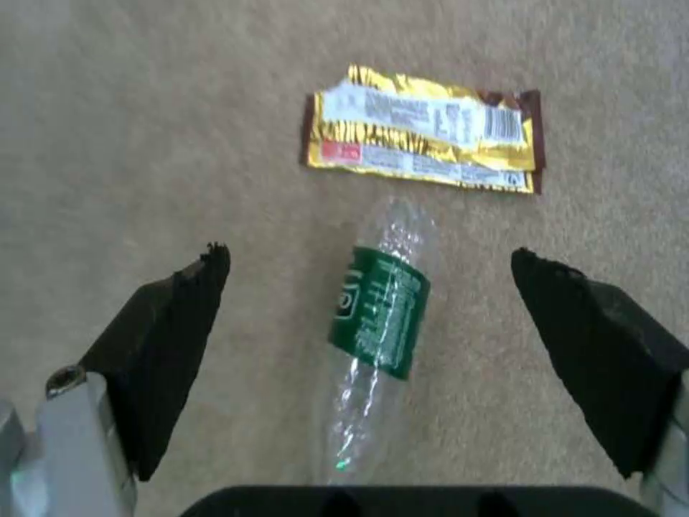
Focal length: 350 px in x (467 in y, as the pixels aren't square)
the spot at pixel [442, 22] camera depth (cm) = 35
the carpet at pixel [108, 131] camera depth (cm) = 30
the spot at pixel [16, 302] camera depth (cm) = 27
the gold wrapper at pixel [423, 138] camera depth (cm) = 32
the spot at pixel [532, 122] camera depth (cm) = 33
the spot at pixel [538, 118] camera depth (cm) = 33
